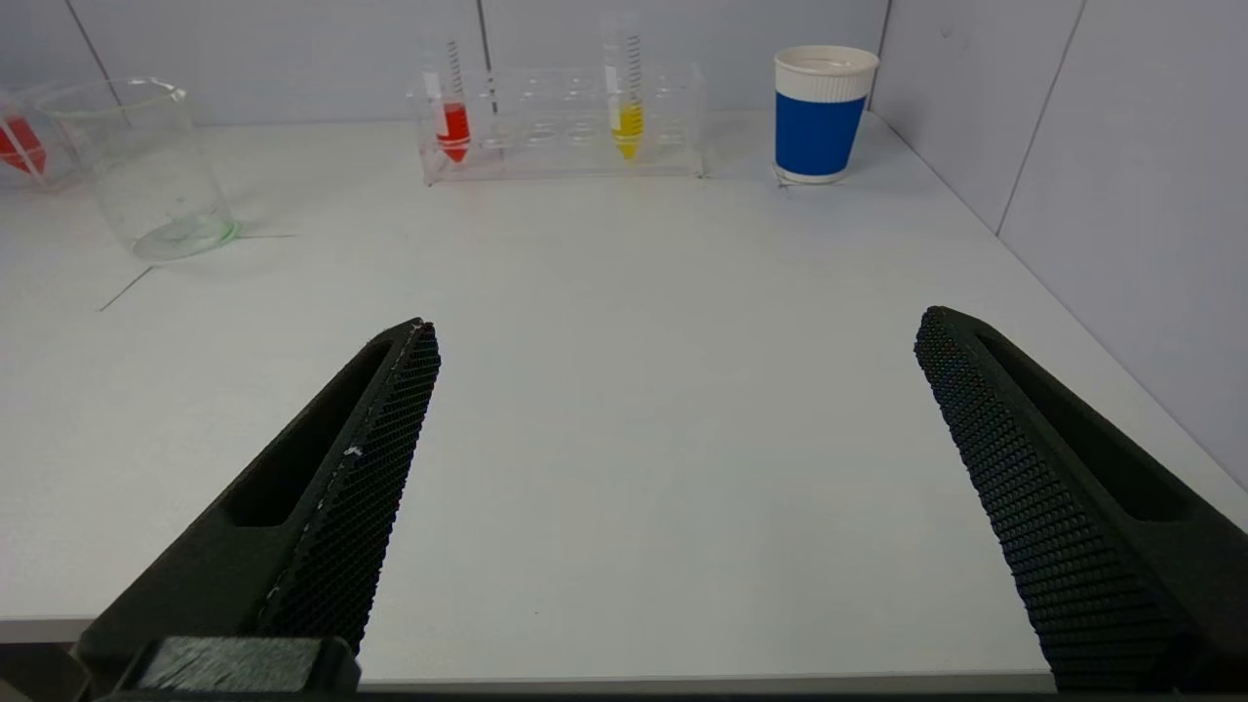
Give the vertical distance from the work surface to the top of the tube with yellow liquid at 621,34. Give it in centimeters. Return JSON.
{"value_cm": 10.9}
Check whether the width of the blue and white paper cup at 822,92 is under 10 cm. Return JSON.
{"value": true}
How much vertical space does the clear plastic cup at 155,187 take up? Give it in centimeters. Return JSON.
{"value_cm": 10.2}
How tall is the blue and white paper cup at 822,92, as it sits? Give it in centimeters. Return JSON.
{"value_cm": 9.0}
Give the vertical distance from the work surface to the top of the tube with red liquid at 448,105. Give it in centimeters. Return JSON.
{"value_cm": 9.9}
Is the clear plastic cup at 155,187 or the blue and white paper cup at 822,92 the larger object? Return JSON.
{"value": "clear plastic cup"}
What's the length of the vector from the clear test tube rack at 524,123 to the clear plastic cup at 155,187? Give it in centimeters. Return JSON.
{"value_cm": 32.1}
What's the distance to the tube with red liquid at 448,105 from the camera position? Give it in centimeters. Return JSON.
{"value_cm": 51.2}
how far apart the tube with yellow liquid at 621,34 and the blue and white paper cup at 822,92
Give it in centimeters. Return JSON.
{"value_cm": 16.1}
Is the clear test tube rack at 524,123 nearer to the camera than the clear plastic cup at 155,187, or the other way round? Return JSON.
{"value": "clear plastic cup"}
